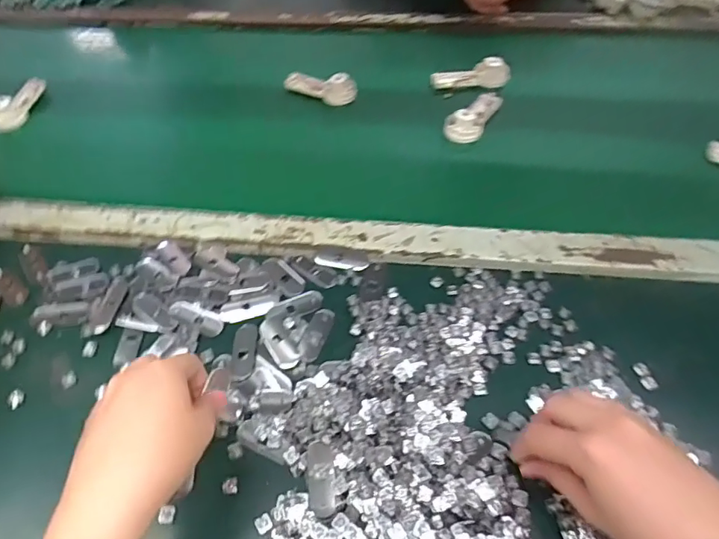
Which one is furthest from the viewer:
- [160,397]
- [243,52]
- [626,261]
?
[243,52]

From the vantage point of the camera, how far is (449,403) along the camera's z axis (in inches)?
15.08

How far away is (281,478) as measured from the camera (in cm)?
35.2

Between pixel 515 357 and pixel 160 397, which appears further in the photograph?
pixel 515 357

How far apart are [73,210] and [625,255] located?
0.54 meters

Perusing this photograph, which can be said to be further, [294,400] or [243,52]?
[243,52]

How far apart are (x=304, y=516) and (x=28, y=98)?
608 mm

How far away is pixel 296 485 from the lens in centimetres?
34.9

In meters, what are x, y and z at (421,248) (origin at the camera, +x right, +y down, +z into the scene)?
(0.058, -0.020, 0.479)

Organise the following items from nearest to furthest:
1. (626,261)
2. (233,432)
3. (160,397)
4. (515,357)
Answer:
1. (160,397)
2. (233,432)
3. (515,357)
4. (626,261)

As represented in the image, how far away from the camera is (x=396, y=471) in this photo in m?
0.35

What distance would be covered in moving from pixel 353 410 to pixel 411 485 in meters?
0.07

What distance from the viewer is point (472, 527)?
1.090 feet

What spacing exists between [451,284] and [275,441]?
0.652 ft

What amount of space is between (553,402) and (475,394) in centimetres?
6.7

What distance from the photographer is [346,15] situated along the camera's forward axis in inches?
29.38

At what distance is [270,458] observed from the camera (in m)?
0.36

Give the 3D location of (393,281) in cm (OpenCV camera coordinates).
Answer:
(3.0, 1.0, 45.6)

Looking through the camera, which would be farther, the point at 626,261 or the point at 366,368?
the point at 626,261

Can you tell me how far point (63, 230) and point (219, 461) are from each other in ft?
0.97

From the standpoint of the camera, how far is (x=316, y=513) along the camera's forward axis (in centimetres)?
33.9

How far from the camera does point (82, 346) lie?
41.7cm

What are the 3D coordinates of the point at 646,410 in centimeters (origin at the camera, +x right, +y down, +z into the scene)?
(20.9, 10.3, 37.7)
